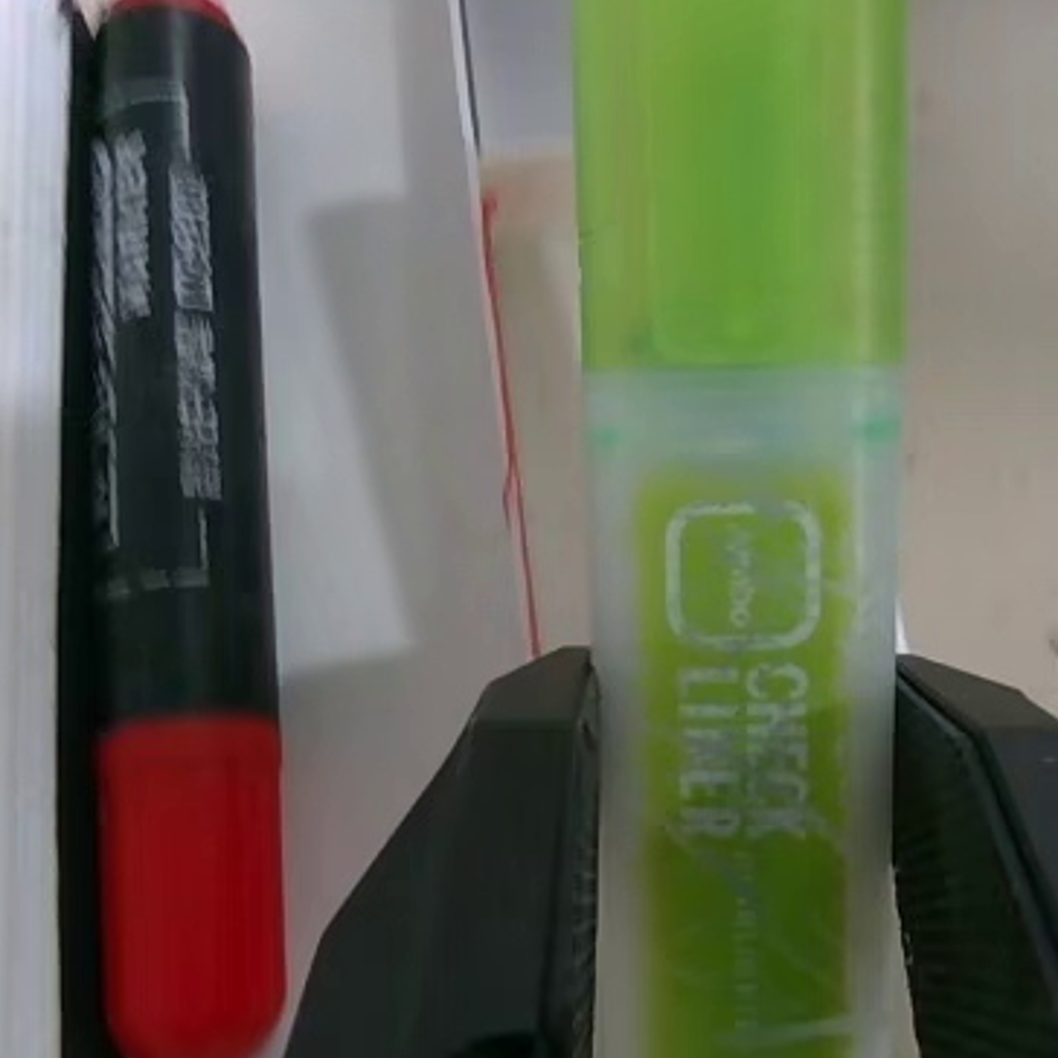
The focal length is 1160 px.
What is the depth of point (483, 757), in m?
0.08
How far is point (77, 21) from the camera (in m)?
0.15
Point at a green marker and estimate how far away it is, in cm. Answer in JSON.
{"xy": [739, 24], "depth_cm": 8.7}
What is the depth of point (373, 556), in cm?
12.8
